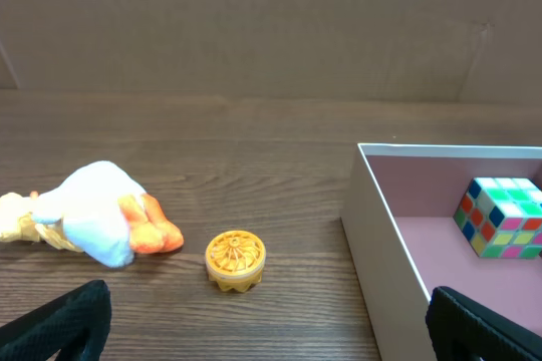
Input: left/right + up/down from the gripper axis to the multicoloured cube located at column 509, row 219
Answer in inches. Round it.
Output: The gripper should go 8 in right and 3 in down.
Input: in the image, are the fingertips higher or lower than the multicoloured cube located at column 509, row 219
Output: The fingertips are lower in the image.
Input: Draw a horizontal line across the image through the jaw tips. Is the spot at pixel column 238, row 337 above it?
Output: No.
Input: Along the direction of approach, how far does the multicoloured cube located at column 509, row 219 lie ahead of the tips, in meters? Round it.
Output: 0.17 m forward.
